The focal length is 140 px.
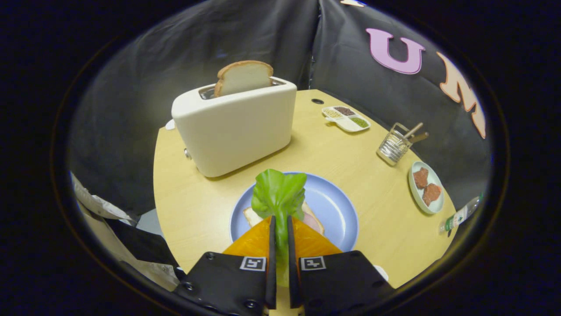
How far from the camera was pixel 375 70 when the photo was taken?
16.33 inches

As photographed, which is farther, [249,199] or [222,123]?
[249,199]

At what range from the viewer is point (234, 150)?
0.233 metres

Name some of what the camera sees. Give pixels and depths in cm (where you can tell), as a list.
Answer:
- blue plate (333, 206): 23.5 cm
- leafy greens (278, 193): 14.8 cm
- cream toaster (236, 127): 19.8 cm
- round wooden table (372, 184): 29.2 cm
- bottle (460, 214)

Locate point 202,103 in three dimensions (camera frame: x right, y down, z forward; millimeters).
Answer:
(-104, -87, 147)

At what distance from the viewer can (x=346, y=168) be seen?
31.7 cm

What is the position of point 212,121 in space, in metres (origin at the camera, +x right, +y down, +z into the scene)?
(-0.094, -0.064, 0.166)

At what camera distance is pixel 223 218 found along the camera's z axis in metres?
0.216

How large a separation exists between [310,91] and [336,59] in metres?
0.271

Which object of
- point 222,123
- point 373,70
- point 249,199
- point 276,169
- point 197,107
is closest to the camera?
point 197,107

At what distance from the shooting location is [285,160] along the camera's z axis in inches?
12.44

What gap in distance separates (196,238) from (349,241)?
0.258 meters

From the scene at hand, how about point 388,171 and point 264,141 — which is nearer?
point 264,141

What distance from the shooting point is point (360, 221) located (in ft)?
0.757

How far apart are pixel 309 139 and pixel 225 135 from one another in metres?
0.237

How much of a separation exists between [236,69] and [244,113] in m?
0.076

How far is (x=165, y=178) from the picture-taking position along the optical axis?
0.250 m

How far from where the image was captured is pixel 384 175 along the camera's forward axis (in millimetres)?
311
